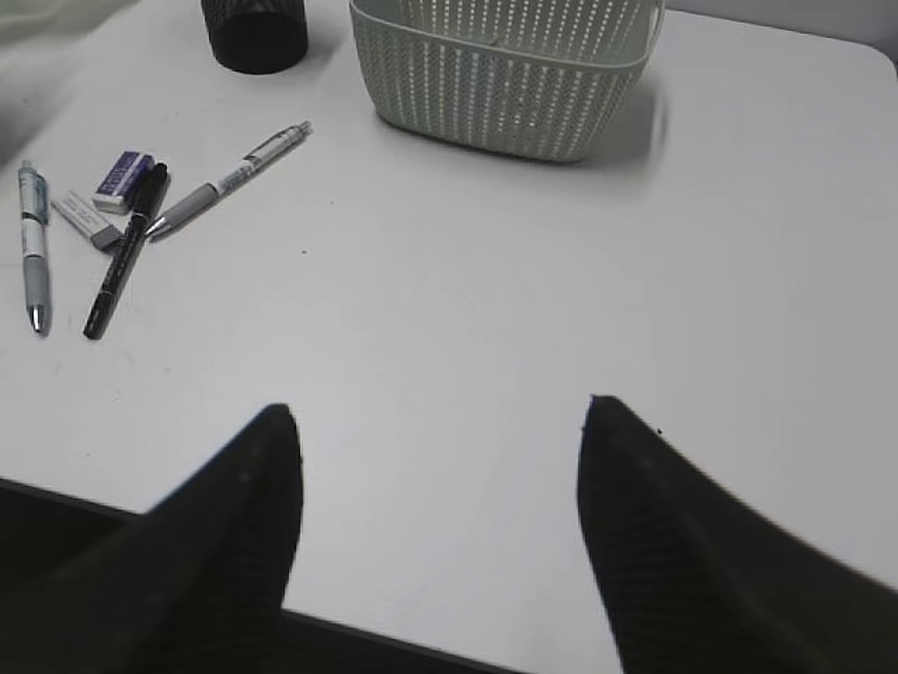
Compute the distance from the fingertips to the basket at [505, 72]. Answer in mm. Leave out the unit.
359
